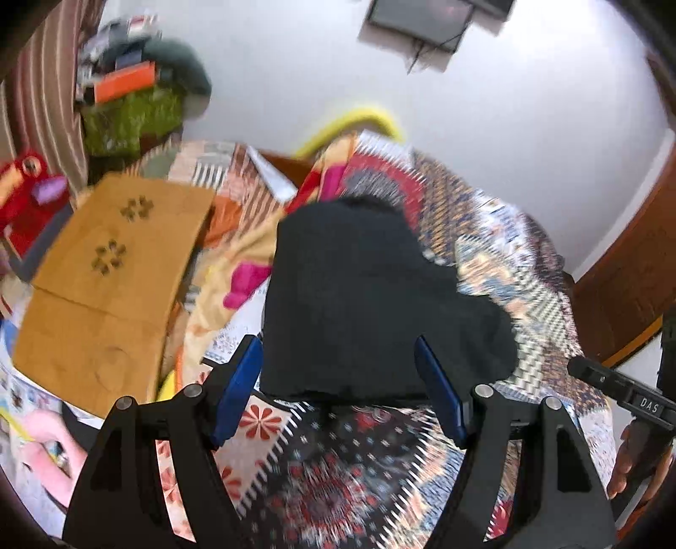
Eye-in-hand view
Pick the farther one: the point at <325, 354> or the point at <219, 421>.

The point at <325, 354>.

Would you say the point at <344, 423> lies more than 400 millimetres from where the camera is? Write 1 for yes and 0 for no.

0

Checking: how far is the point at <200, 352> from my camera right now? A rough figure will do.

264 millimetres.

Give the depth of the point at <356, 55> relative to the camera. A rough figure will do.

805 millimetres.

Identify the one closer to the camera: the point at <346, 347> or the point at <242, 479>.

The point at <242, 479>.

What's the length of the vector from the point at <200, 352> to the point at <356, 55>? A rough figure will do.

1175 millimetres.

